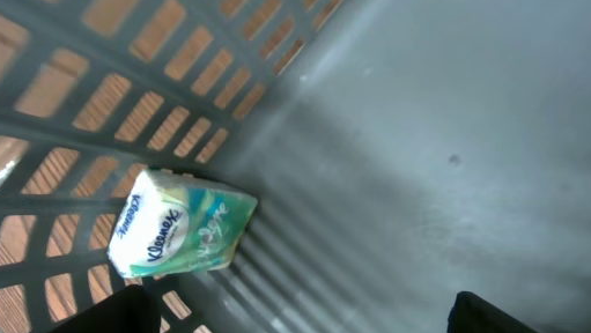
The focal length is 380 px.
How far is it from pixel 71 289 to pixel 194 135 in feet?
0.323

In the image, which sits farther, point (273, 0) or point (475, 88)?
point (475, 88)

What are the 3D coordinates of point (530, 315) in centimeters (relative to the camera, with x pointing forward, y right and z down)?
(21.2, 13.6, 8.6)

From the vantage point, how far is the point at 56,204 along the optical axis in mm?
164

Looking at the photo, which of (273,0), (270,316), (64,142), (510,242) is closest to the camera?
(64,142)

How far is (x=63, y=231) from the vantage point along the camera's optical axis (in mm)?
173

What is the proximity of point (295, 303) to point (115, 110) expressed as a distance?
160 millimetres

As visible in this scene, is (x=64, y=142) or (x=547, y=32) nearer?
(x=64, y=142)

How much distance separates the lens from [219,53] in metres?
0.183

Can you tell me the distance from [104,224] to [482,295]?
0.216 m

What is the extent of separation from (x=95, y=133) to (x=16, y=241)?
0.181 ft

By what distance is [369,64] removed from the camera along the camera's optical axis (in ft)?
0.798

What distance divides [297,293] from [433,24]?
0.192 metres

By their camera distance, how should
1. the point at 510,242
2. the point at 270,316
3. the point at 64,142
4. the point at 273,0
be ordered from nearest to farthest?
the point at 64,142 → the point at 273,0 → the point at 510,242 → the point at 270,316

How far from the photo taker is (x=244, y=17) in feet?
0.586

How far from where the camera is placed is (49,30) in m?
0.117

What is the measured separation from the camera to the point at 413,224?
9.06 inches

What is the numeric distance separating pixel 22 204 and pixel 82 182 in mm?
25

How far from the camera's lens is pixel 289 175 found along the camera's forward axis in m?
0.249

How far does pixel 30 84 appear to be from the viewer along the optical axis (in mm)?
124

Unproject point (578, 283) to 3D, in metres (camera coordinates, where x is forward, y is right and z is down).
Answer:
(0.207, 0.161, 0.067)

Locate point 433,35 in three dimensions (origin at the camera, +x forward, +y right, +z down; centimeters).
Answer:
(23.7, 8.7, -8.3)

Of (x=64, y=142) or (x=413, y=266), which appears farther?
(x=413, y=266)
